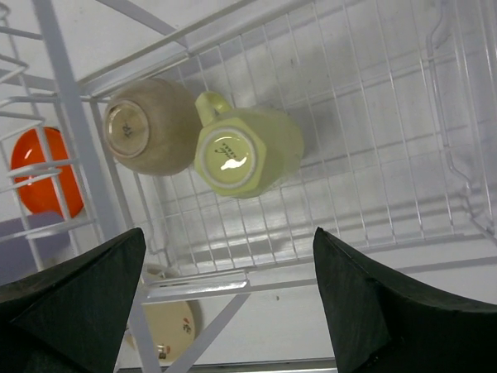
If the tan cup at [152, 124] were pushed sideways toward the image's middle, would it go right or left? right
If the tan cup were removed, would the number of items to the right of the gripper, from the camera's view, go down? no
